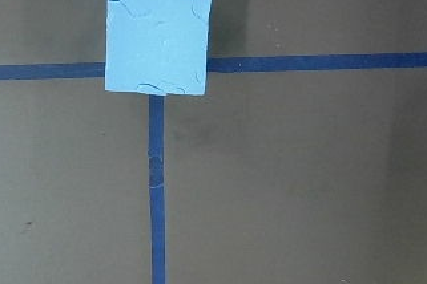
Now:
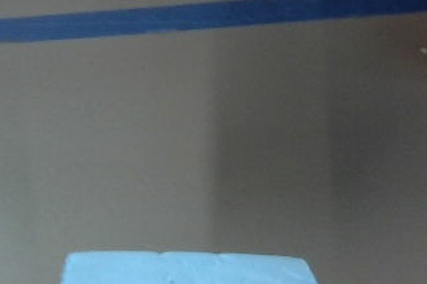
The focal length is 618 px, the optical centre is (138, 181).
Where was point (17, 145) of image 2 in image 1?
out of view
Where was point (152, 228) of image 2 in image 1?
out of view
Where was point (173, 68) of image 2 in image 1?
out of view
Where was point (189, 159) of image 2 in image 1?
out of view
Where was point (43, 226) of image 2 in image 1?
out of view
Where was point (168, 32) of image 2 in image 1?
out of view
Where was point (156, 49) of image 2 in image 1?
out of view
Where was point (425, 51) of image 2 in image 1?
out of view
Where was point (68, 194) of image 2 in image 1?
out of view
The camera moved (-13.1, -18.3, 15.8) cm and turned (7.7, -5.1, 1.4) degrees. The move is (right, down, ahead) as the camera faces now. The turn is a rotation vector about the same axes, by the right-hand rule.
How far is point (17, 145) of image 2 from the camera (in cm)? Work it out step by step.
Match in image 1: out of view, so can't triangulate
Depth ≈ 25.5 cm
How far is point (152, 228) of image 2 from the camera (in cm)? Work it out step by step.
Match in image 1: out of view, so can't triangulate
Depth ≈ 25.5 cm
